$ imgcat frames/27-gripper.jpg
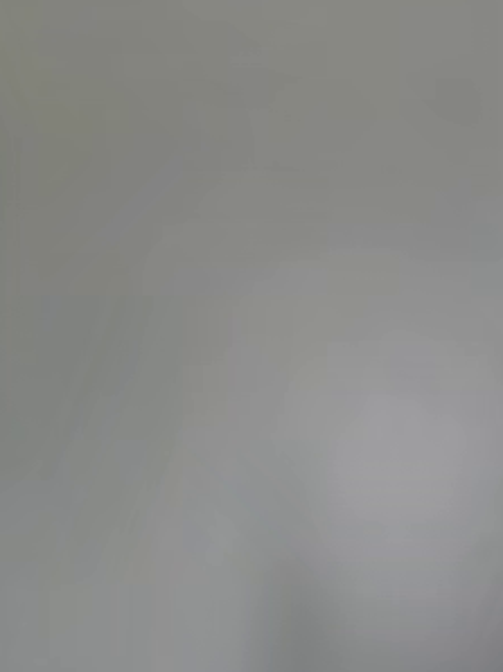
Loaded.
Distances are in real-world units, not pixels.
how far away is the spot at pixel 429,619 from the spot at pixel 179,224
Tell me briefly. ~7.5 inches
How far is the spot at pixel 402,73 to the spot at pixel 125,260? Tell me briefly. ~5.7 inches
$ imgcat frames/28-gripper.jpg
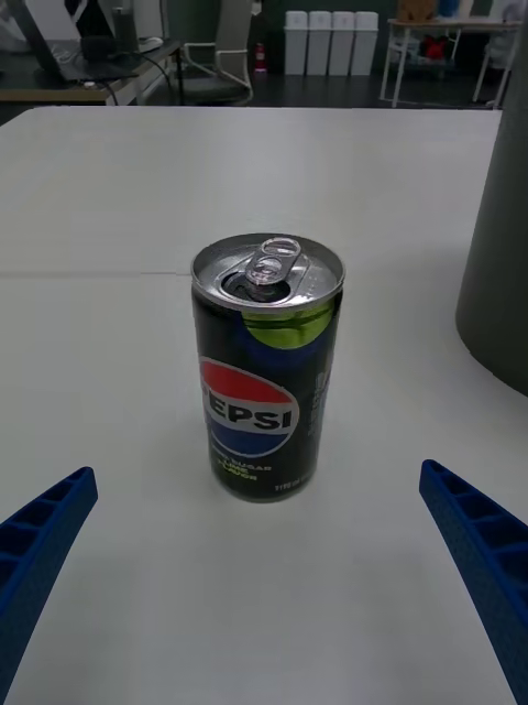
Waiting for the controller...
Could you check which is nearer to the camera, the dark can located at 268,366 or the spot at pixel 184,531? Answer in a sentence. That would be the dark can located at 268,366.
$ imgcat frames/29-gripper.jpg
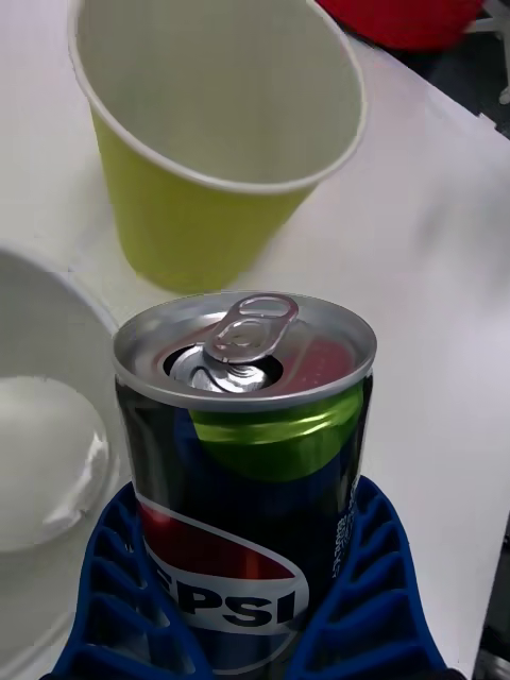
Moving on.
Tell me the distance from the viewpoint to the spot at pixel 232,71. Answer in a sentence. It's about 15.1 inches away.
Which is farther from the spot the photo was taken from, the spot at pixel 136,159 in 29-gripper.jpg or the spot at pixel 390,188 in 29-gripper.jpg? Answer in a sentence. The more distant is the spot at pixel 390,188 in 29-gripper.jpg.
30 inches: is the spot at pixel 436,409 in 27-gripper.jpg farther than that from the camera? nope
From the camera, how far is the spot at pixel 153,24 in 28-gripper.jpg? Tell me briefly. Roughly 112.6 inches from the viewpoint.
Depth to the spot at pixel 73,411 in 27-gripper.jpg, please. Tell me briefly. Around 14.8 inches.
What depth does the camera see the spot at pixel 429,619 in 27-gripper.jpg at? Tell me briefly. Approximately 12.7 inches.
